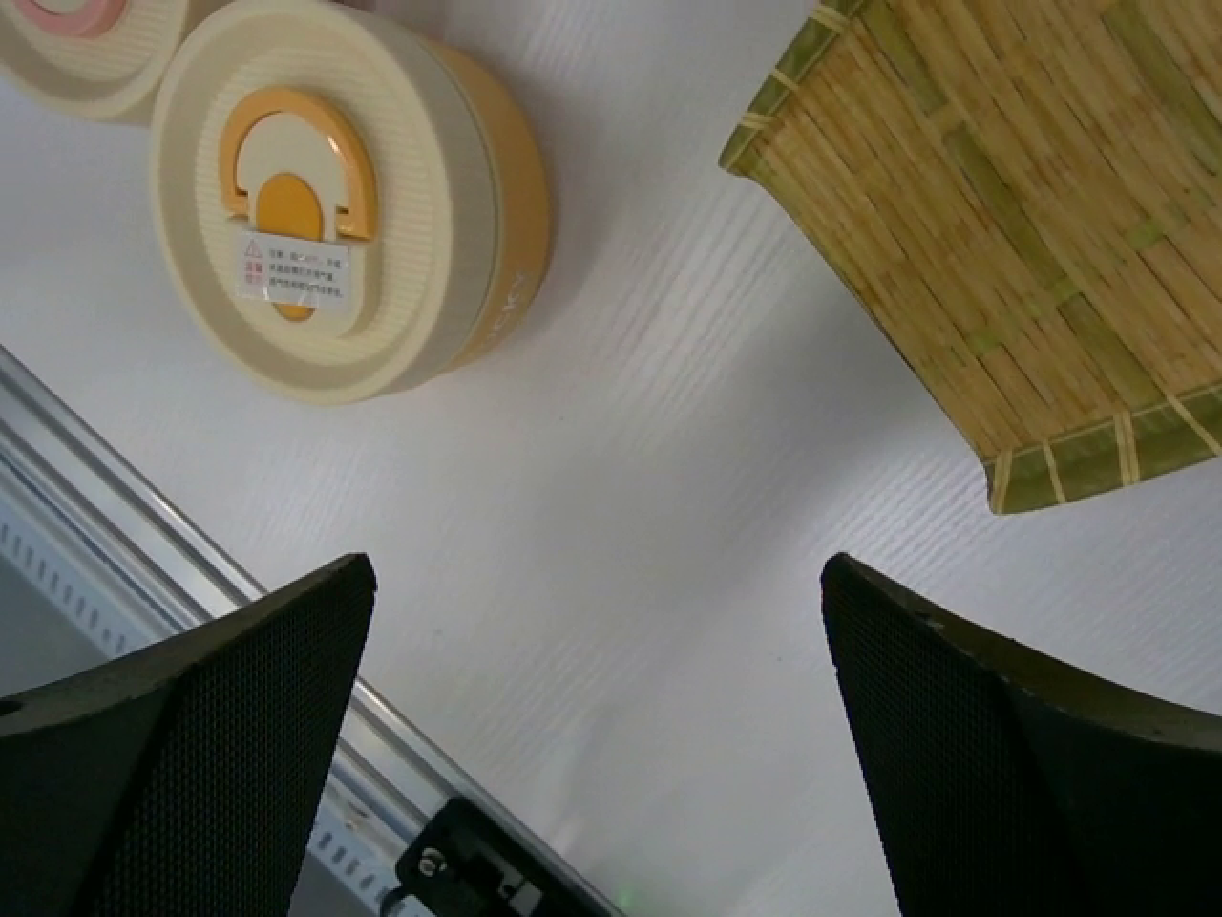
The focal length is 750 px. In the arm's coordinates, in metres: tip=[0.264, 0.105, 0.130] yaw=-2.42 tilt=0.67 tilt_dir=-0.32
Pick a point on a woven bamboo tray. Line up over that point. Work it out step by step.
Woven bamboo tray: at (999, 167)
Going straight down, the gripper lands at: (724, 426)
Offset right in the picture ≈ 0.071 m
Offset up in the picture ≈ 0.080 m
Picture right, in the arm's axes = (cos(yaw), sin(yaw)) = (cos(-2.42), sin(-2.42)) = (-0.751, -0.661)
Picture up, in the arm's axes = (-sin(yaw), cos(yaw)) = (0.661, -0.751)
Move = offset right × picture right + offset up × picture up = 0.071 × (-0.751, -0.661) + 0.080 × (0.661, -0.751) = (0.000, -0.107) m
New position = tip + move = (0.264, 0.105) + (0.000, -0.107) = (0.264, -0.002) m
Distance to move = √(0.000² + (-0.107)²) = 0.107 m
Lined up to begin with (within 0.02 m)? 0.107 ≥ 0.02, so no
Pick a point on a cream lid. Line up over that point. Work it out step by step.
Cream lid: at (312, 123)
Going straight down, the gripper lands at: (724, 426)
Offset right in the picture ≈ -0.106 m
Offset up in the picture ≈ 0.091 m
Picture right, in the arm's axes = (cos(yaw), sin(yaw)) = (cos(-2.42), sin(-2.42)) = (-0.751, -0.661)
Picture up, in the arm's axes = (-sin(yaw), cos(yaw)) = (0.661, -0.751)
Move = offset right × picture right + offset up × picture up = -0.106 × (-0.751, -0.661) + 0.091 × (0.661, -0.751) = (0.140, 0.002) m
New position = tip + move = (0.264, 0.105) + (0.140, 0.002) = (0.404, 0.107) m
Distance to move = √(0.140² + 0.002²) = 0.140 m
Lined up to begin with (within 0.02 m)? 0.140 ≥ 0.02, so no
